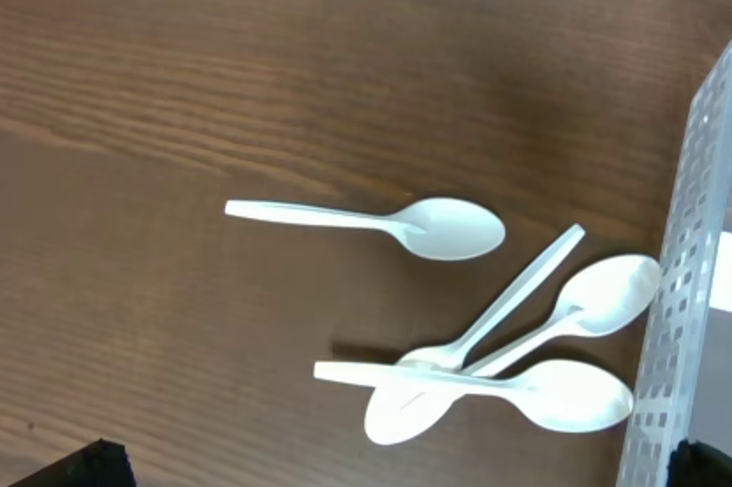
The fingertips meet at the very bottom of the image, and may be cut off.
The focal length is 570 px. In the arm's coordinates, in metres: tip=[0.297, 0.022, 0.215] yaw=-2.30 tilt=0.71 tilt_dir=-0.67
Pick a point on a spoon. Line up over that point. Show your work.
Spoon: pixel (446, 227)
Spot straight below the gripper: (411, 437)
Error right in the image ≈ 0.020 m
Error up in the image ≈ 0.117 m
Image right, in the arm's axes = (cos(yaw), sin(yaw)) = (cos(-2.30), sin(-2.30)) = (-0.666, -0.746)
Image up, in the arm's axes = (-sin(yaw), cos(yaw)) = (0.746, -0.666)
Move = error right × image right + error up × image up = 0.020 × (-0.666, -0.746) + 0.117 × (0.746, -0.666) = (0.074, -0.093) m
New position = tip + move = (0.297, 0.022) + (0.074, -0.093) = (0.371, -0.071) m
Distance to move = √(0.074² + (-0.093)²) = 0.119 m
Lined up to begin with (within 0.02 m)? 0.119 ≥ 0.02, so no
